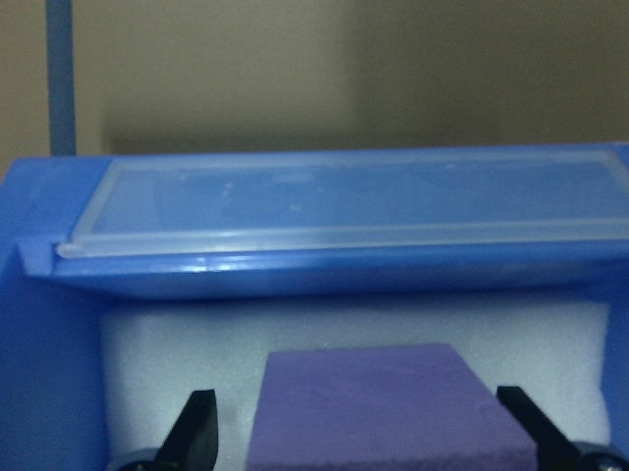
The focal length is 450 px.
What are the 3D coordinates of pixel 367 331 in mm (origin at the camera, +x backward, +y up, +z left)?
(-156, -33, -17)

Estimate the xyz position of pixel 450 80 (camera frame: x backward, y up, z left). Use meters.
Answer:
(-0.178, 0.061, -0.052)

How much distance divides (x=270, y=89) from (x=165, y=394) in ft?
0.39

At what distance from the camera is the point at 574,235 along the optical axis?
117 millimetres

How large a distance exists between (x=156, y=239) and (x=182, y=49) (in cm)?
9.5

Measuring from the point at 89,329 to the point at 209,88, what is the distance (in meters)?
0.10

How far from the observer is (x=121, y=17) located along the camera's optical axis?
6.84 inches

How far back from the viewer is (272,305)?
156mm

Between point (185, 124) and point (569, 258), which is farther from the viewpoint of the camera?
point (185, 124)

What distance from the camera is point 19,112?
0.577 ft

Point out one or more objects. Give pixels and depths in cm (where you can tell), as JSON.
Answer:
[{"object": "purple block", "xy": [393, 407]}, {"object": "blue bin", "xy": [323, 269], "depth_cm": 11.7}]

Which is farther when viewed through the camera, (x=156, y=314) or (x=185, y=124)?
(x=185, y=124)

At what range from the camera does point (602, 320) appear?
0.513ft

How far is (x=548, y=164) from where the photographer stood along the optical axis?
13.4 cm

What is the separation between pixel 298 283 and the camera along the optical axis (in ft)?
0.43

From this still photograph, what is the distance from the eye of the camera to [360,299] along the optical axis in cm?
15.6

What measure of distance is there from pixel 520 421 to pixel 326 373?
55mm

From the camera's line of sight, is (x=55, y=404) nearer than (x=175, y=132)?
Yes
